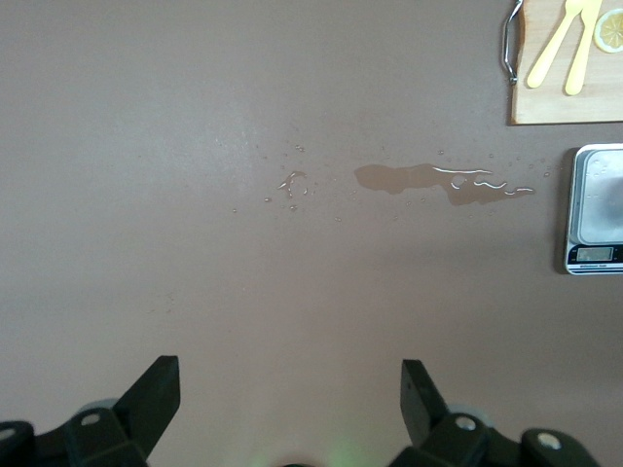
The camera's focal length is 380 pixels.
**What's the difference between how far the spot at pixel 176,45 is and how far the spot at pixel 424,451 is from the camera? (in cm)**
47.8 cm.

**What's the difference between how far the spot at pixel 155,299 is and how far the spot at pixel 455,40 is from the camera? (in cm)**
9.4 cm.

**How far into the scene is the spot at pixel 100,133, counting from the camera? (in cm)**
59.5 cm.

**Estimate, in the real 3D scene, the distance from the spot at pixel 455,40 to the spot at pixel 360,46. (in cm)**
14.0 cm.

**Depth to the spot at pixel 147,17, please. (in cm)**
55.9 cm.

